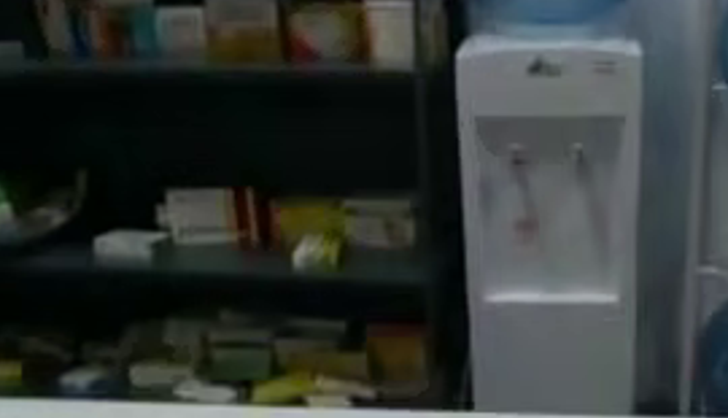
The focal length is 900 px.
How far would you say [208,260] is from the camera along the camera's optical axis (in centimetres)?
183.4

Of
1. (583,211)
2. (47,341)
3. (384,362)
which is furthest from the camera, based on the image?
(47,341)

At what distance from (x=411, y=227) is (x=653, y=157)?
500mm

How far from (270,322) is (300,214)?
0.280 meters

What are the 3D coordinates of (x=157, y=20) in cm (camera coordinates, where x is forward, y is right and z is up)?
(186.7, -37.6, 35.0)

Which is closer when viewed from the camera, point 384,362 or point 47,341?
point 384,362

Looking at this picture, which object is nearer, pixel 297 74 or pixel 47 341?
pixel 297 74

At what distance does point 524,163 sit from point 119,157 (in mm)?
978

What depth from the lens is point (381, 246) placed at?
180.3cm

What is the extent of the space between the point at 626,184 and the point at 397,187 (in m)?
0.596

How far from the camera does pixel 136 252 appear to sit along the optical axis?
186.0 cm

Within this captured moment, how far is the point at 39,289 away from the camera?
2.215 m

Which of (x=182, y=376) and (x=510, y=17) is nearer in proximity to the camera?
(x=510, y=17)

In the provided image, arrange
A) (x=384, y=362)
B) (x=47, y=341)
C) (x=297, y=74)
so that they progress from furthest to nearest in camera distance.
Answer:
(x=47, y=341)
(x=384, y=362)
(x=297, y=74)

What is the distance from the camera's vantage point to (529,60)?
139.4 centimetres

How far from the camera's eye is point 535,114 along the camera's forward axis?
1412 mm

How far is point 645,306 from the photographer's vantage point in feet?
5.956

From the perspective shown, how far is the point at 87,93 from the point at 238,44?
418 mm

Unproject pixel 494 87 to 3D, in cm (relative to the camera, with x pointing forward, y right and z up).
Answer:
(141.8, 20.7, 18.9)

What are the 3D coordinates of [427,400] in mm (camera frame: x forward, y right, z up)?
(1844, 131, -397)

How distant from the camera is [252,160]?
1985mm

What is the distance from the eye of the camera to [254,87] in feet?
6.355

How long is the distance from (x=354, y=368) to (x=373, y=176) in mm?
403
